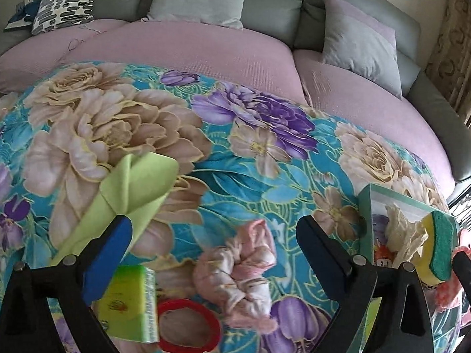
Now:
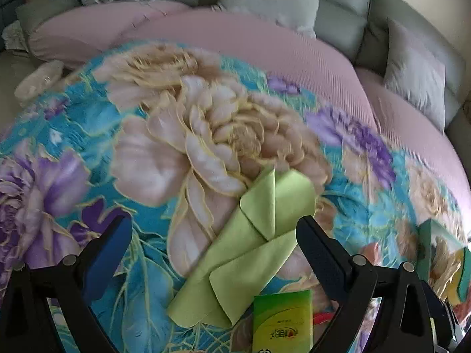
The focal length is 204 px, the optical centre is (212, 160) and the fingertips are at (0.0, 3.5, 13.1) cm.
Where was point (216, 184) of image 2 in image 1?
[85, 174]
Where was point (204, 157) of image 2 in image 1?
[80, 153]
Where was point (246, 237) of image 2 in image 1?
[104, 215]
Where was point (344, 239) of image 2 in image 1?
[217, 217]
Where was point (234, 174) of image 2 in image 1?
[102, 163]
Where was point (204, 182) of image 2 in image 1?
[77, 173]
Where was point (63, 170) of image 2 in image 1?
out of view
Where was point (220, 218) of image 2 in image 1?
[86, 201]
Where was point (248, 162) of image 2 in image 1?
[116, 151]
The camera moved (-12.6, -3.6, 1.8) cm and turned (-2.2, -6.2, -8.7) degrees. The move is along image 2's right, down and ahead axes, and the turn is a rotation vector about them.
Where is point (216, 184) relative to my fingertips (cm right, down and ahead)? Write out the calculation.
In image 1: (85, 174)
Lens distortion: too large to triangulate
Estimated depth: about 19.9 cm
Right of the camera = (x - centre x) * depth / focal length = (216 - 212) * 19.9 / 204 = 0.4 cm
Down from the camera = (y - centre y) * depth / focal length = (184 - 160) * 19.9 / 204 = 2.3 cm
From the fingertips = (right, down, depth) - fingertips = (0.4, 2.3, 19.9) - (0.0, 3.5, 13.1) = (0.4, -1.2, 6.8) cm
If I closed now, would that point be between the fingertips? no
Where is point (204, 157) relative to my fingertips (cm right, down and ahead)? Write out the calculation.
In image 1: (80, 153)
Lens distortion: too large to triangulate
Estimated depth: about 21.4 cm
Right of the camera = (x - centre x) * depth / focal length = (204 - 212) * 21.4 / 204 = -0.8 cm
Down from the camera = (y - centre y) * depth / focal length = (157 - 160) * 21.4 / 204 = -0.3 cm
From the fingertips = (right, down, depth) - fingertips = (-0.8, -0.3, 21.4) - (0.0, 3.5, 13.1) = (-0.8, -3.8, 8.3) cm
If I closed now, would that point be between the fingertips? no
